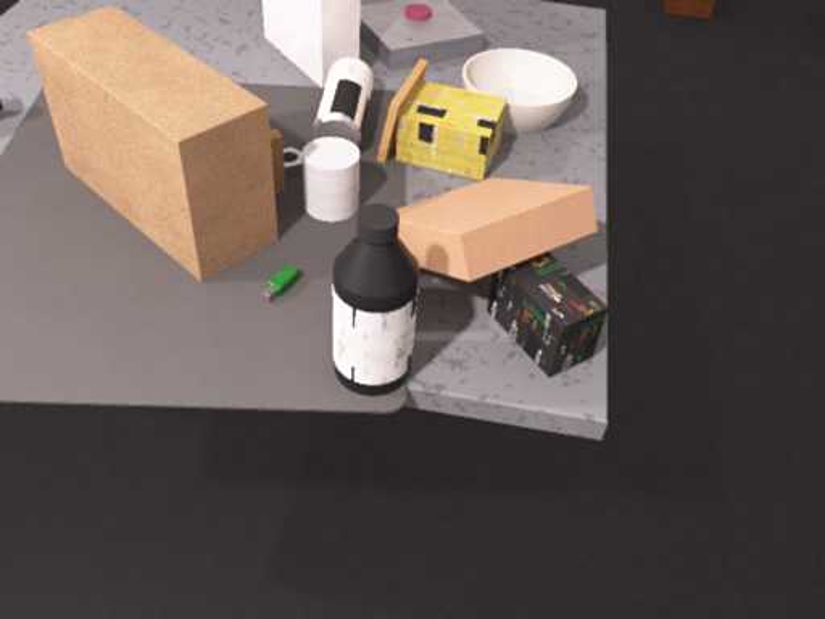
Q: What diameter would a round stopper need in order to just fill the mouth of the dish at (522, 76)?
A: 13.0cm
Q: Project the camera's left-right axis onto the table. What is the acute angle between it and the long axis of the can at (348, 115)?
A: 86 degrees
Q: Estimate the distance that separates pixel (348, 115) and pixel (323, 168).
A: 12.1cm
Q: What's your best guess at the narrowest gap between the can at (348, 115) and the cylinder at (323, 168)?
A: 5.6cm
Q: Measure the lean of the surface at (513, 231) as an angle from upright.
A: 30 degrees
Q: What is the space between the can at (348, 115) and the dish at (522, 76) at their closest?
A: 10.7cm
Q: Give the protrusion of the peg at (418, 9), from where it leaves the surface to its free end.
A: 0.7cm
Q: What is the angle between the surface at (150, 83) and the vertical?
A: 90 degrees
